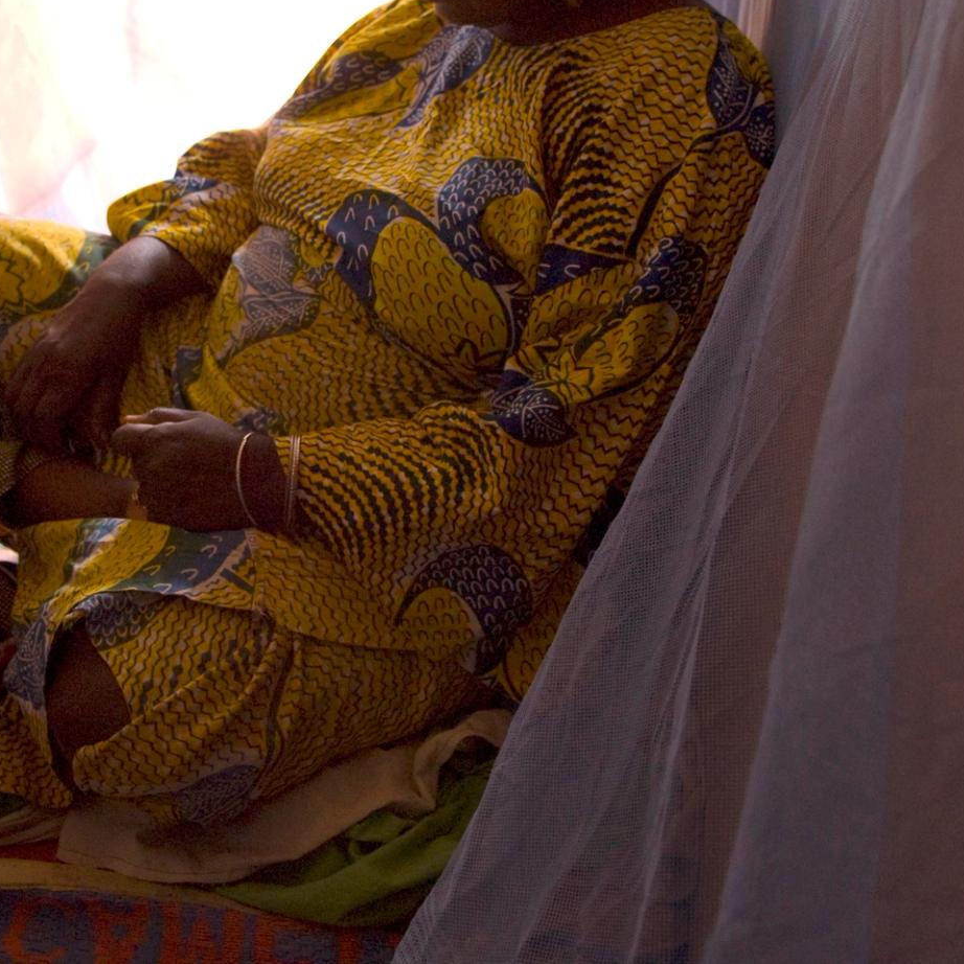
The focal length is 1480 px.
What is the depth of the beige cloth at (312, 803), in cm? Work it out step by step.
Endpoints: (57, 843), (503, 738)
Actual span: about 38.7 cm
Apparent span = sqrt((503 - 57)^2 + (843 - 738)^2) = 458 px
Distance = focal length * actual span / apparent span = 1480 * 38.7 / 458 = 125.1 cm
